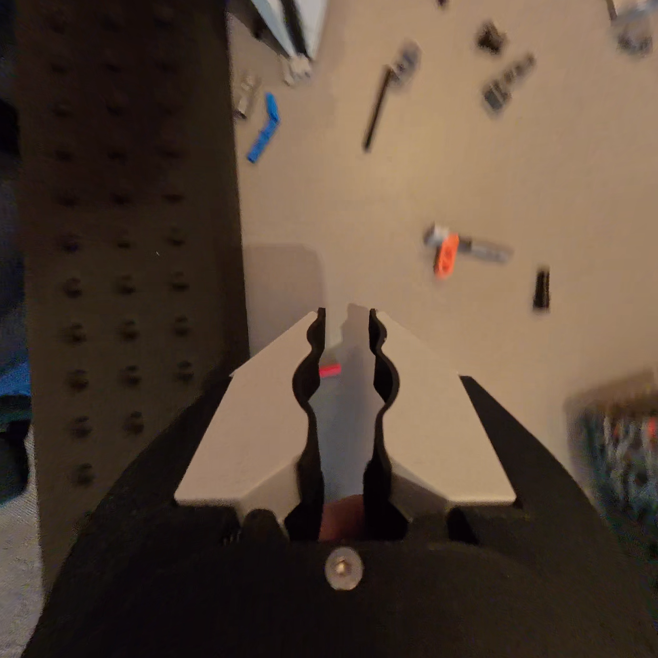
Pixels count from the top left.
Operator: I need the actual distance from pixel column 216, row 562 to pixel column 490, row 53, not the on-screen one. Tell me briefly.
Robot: About 26.3 cm apart.
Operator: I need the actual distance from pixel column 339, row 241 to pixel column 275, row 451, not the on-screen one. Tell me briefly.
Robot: About 13.4 cm apart.
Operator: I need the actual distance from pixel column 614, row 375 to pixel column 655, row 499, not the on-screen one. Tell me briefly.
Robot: About 6.6 cm apart.
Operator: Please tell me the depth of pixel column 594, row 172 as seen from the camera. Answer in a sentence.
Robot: It's roughly 18.2 cm from the lens.
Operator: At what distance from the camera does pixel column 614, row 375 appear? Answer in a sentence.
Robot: The depth is 17.1 cm.
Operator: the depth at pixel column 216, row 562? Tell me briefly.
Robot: Depth: 4.9 cm.
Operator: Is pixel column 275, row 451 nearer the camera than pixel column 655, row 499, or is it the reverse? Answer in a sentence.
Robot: Pixel column 275, row 451 is nearer.
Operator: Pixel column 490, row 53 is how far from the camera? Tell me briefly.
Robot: Around 18.9 cm.
